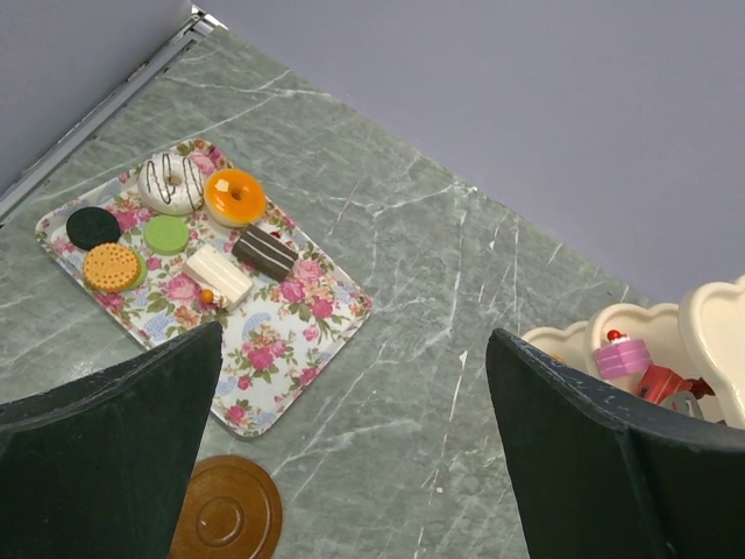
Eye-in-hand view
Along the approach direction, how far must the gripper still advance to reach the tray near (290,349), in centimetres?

17.4

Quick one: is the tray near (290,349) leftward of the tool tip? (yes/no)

yes

